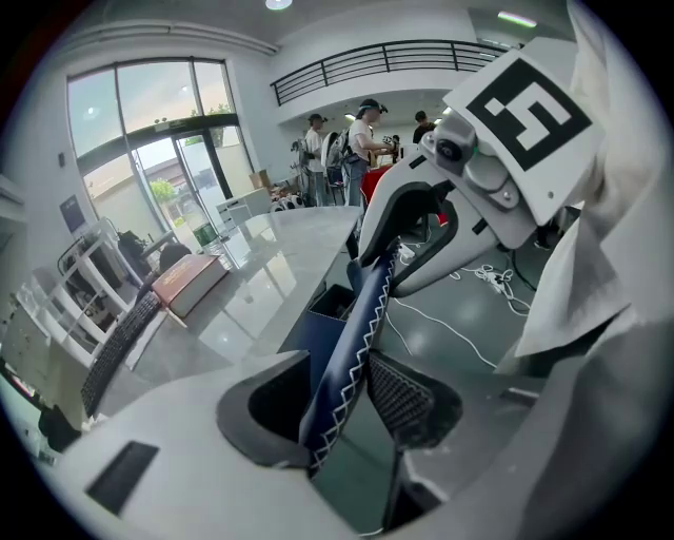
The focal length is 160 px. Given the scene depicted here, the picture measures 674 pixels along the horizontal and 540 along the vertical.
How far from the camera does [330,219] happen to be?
1.764ft

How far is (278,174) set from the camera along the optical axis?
390.1 centimetres

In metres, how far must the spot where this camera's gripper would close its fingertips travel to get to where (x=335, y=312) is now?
0.91

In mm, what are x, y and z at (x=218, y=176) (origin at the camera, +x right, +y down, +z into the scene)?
(-2698, -2080, 2722)

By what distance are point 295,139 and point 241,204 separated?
3.38 m

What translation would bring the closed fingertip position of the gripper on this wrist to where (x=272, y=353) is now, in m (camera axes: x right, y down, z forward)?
(-0.100, 0.060, 0.082)

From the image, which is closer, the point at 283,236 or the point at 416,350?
the point at 283,236

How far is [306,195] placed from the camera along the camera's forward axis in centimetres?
347.7

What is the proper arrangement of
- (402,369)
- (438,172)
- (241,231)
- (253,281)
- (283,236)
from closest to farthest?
(402,369) < (438,172) < (253,281) < (283,236) < (241,231)

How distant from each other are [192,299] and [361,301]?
39.8cm

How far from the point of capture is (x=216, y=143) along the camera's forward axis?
2450 millimetres

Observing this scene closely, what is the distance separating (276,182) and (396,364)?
4653 mm

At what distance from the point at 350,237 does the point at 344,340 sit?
54.9 cm

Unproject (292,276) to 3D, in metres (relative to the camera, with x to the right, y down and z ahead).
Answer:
(-0.099, 0.014, 0.322)

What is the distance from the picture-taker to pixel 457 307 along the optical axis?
1.00 m

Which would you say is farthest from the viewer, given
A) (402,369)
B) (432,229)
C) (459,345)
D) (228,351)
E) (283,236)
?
(432,229)

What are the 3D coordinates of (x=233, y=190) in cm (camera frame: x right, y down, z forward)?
(-254.2, -190.3, 313.9)

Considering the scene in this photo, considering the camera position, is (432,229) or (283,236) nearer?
(283,236)

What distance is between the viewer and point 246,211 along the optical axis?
8.136 ft

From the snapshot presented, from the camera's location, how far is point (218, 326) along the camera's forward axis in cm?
24.2

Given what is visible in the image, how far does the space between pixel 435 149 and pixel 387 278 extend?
108mm

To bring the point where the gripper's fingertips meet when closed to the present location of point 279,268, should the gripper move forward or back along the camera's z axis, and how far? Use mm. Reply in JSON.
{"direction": "forward", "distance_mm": 244}

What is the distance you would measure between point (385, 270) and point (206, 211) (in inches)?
158.97

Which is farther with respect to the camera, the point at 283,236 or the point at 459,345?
the point at 459,345

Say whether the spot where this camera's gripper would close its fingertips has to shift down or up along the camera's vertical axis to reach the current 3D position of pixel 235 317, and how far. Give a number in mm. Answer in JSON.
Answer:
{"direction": "down", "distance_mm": 34}

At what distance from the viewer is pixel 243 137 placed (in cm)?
294.9

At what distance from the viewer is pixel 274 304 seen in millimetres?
268
